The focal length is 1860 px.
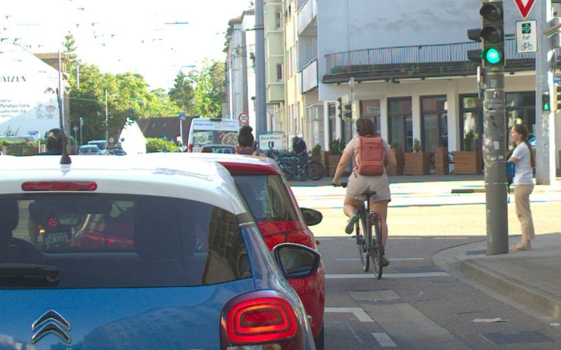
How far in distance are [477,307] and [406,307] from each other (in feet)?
3.43

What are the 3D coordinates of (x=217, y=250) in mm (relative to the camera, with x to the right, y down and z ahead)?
(-198, 237, 5865)

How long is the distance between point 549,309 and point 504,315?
55 cm

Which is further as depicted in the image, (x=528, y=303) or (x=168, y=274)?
(x=528, y=303)

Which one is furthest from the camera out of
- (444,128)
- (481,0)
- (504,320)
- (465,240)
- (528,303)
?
(444,128)

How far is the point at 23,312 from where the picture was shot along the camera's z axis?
565 cm

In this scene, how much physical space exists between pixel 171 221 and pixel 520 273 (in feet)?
46.1

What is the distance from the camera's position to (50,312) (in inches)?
222

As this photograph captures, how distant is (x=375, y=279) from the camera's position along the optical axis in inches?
827

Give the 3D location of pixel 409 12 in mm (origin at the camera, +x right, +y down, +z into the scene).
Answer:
(5122, -6445, 73869)

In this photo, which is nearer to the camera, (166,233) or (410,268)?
(166,233)

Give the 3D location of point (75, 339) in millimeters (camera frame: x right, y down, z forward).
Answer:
(-610, 488, 5580)

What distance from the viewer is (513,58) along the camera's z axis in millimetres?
74056

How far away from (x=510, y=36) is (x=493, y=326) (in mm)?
59322

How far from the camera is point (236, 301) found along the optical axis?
5.85 metres

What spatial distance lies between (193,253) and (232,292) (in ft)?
0.76

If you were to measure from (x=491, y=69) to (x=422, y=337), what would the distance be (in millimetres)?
51281

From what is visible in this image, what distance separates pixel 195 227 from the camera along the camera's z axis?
229 inches

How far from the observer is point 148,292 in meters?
5.65

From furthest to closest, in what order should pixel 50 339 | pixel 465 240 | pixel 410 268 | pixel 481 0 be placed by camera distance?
pixel 481 0 > pixel 465 240 > pixel 410 268 > pixel 50 339

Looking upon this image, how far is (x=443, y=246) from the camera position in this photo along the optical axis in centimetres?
2624

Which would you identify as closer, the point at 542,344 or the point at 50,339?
the point at 50,339

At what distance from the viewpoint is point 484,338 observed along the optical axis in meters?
14.9
